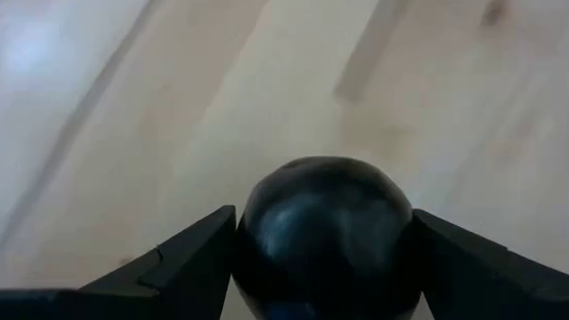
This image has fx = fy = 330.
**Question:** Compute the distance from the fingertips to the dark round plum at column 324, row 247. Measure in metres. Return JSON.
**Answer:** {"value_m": 0.029}

